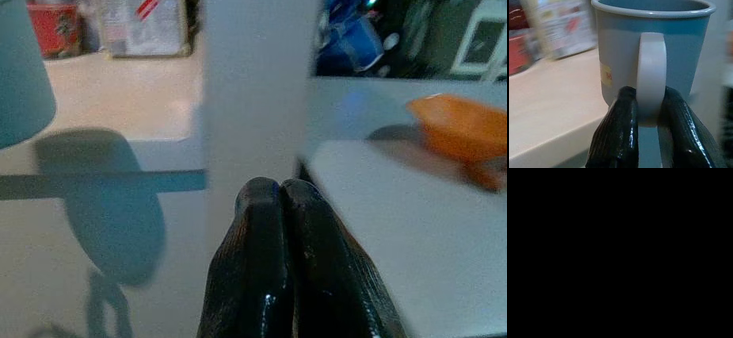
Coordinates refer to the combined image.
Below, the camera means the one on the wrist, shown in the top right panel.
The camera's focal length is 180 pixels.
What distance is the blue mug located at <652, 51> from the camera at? It's 82mm away.
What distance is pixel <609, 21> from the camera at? It's 104mm away.
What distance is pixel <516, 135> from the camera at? It's 227mm away.
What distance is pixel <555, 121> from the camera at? It's 240mm away.
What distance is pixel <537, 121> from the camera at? It's 247mm away.
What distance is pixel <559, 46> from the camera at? It's 494mm away.
